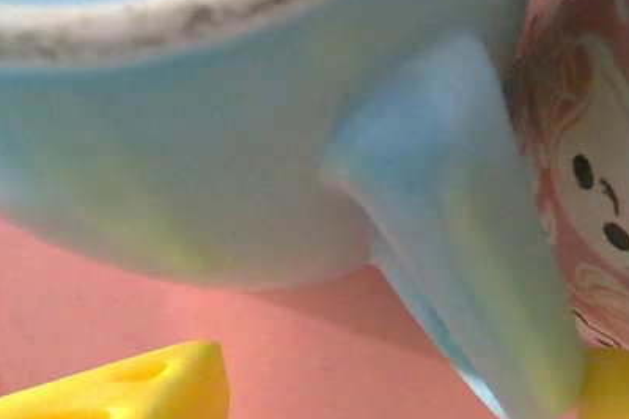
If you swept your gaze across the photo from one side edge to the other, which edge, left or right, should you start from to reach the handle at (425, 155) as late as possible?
left

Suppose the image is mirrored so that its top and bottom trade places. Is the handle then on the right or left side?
right

